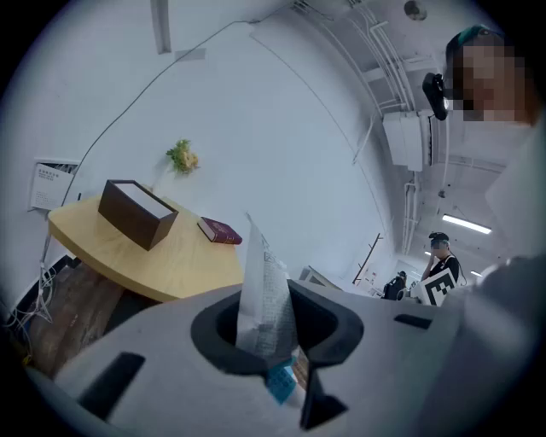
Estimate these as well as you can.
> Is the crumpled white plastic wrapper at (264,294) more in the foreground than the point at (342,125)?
yep
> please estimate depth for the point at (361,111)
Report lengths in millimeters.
1247 mm
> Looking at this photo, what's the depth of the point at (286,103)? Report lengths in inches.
31.3 in
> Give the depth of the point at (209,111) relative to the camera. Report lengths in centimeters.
59.4 cm
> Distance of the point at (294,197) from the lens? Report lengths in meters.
1.035 m
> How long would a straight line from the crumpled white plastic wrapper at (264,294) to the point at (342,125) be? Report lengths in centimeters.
167.3 cm
